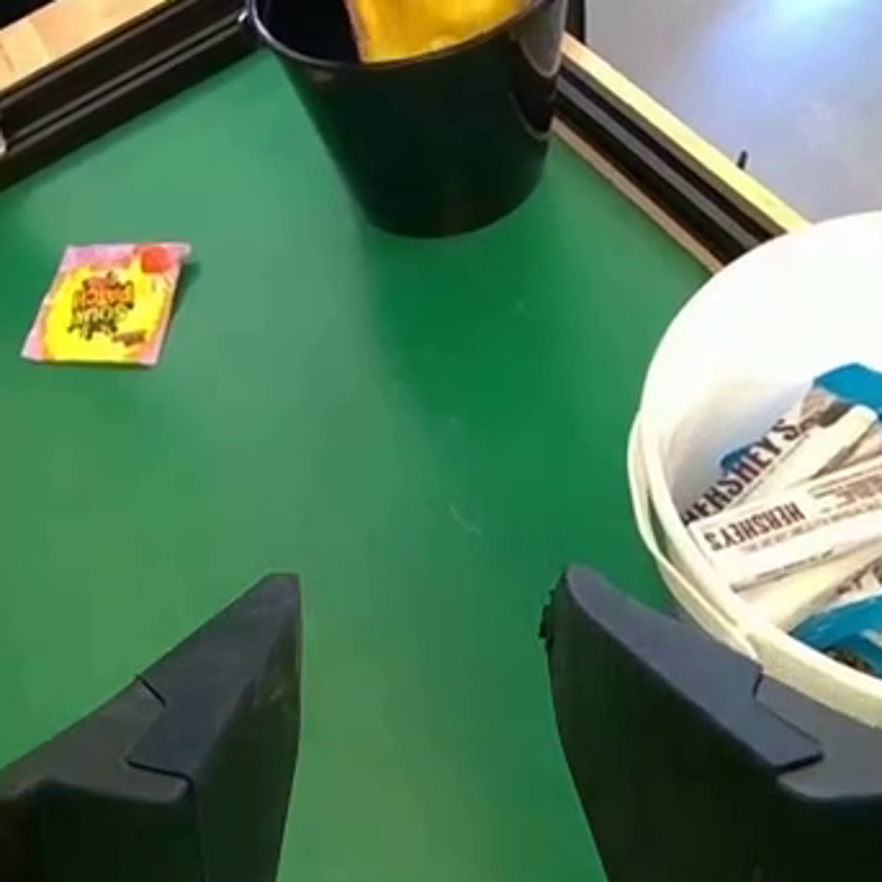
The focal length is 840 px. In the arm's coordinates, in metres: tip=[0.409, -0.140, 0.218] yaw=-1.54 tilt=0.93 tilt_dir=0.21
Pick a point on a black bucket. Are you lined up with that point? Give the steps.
Black bucket: pixel (433, 119)
Where the gripper would land if lowered vertically: (532, 836)
Offset right in the image ≈ -0.007 m
Offset up in the image ≈ 0.270 m
Image right, in the arm's axes = (cos(yaw), sin(yaw)) = (cos(-1.54), sin(-1.54)) = (0.031, -1.000)
Image up, in the arm's axes = (-sin(yaw), cos(yaw)) = (1.000, 0.031)
Move = offset right × image right + offset up × image up = -0.007 × (0.031, -1.000) + 0.270 × (1.000, 0.031) = (0.270, 0.015) m
Target = tip + move = (0.409, -0.140) + (0.270, 0.015) = (0.679, -0.125) m
Distance to move = √(0.270² + 0.015²) = 0.270 m
Lined up (within 0.02 m)? 0.270 ≥ 0.02, so no
